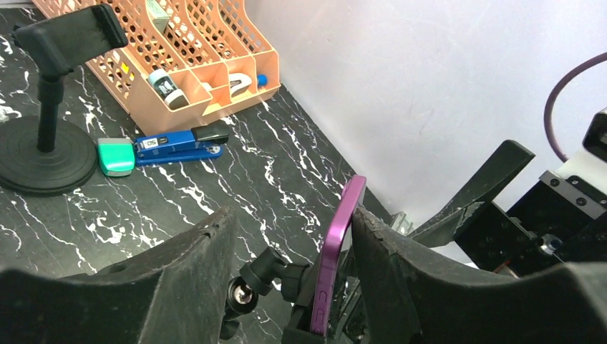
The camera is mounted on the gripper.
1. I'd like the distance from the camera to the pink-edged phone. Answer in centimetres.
16.1
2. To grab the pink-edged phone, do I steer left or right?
right
